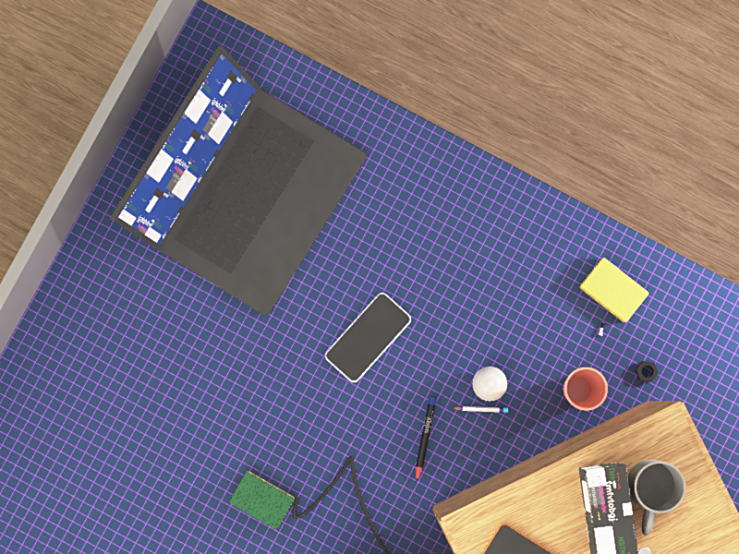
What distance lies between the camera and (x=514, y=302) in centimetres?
277.8

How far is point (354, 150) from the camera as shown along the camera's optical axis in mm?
2785

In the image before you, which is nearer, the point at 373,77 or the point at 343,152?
the point at 343,152

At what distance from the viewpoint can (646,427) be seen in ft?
8.101

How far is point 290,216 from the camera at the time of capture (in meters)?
2.776

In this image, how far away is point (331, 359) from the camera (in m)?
2.762

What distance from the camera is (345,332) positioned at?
2.766 m

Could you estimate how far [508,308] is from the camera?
2.777m

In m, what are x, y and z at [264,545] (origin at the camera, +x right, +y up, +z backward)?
(-0.174, -0.444, -2.747)

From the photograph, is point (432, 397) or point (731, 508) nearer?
point (731, 508)

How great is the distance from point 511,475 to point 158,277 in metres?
0.676

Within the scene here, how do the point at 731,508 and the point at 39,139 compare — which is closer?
the point at 731,508

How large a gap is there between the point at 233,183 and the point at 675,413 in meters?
0.832

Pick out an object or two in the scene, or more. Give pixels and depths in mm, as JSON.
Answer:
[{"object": "pencil", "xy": [482, 409], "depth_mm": 2758}, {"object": "mug", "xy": [655, 489], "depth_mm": 2458}]

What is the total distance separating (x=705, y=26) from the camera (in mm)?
3717

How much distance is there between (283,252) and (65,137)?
1.101 m

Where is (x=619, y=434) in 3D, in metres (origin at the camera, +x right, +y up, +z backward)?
(0.371, -0.234, -2.468)

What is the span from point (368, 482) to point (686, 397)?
1.803ft
